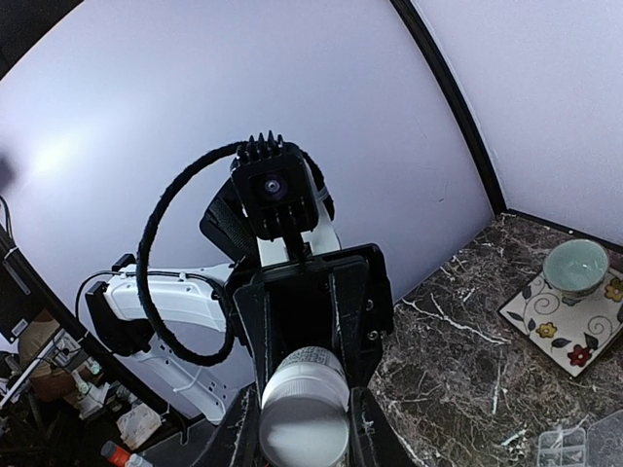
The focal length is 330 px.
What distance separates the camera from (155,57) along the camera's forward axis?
53.4 centimetres

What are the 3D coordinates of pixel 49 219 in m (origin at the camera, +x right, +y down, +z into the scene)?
(-0.530, -0.031, 0.559)

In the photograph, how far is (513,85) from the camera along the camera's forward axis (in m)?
0.51

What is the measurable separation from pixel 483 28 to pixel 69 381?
168.1cm

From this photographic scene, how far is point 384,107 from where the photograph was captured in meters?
0.66

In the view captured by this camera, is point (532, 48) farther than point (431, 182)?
No

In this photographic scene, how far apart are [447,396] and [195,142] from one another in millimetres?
634

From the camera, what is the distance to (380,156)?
68.8 centimetres

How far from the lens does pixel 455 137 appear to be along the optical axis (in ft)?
2.36

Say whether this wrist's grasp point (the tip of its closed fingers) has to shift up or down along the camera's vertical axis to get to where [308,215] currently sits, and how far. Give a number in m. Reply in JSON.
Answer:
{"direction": "up", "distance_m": 0.062}

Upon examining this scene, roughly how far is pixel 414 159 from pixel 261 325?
2.125 feet

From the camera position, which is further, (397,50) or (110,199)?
(397,50)

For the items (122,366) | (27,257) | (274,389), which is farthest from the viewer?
(122,366)

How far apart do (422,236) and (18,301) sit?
3.349 feet

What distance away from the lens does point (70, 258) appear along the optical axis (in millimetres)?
590

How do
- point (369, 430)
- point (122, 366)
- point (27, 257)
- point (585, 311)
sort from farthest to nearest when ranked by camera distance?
point (122, 366), point (27, 257), point (585, 311), point (369, 430)

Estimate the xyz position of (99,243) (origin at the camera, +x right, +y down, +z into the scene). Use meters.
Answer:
(-0.417, 0.019, 0.600)

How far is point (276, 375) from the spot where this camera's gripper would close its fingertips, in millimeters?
13

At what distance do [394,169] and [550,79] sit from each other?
0.38m

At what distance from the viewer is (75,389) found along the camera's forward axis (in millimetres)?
1019

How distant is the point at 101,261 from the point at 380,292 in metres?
0.62

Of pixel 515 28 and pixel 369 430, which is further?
pixel 515 28

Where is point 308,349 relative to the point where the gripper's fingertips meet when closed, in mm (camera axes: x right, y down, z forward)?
(2, -10, 24)

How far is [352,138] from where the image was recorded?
2.185 feet

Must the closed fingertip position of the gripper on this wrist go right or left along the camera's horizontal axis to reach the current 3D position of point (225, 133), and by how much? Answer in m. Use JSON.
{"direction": "left", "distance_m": 0.148}

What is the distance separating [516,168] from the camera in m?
0.65

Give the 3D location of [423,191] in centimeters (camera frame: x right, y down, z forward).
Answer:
(28.0, -10.0, 73.4)
